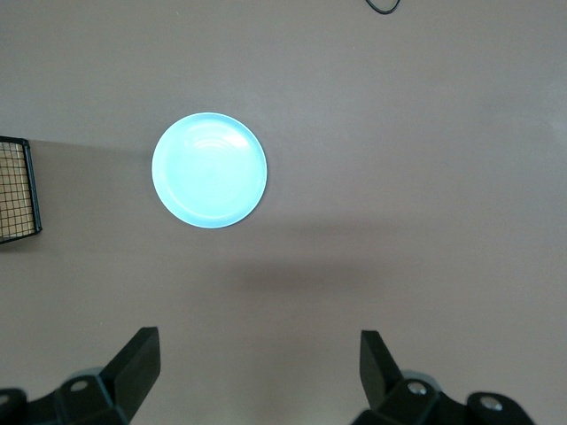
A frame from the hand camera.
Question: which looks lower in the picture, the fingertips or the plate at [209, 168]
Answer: The fingertips

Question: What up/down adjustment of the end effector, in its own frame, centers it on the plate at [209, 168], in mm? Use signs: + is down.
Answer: -87

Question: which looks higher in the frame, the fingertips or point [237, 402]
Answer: The fingertips

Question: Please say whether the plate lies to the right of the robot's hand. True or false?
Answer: False

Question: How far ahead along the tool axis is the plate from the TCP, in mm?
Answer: 416

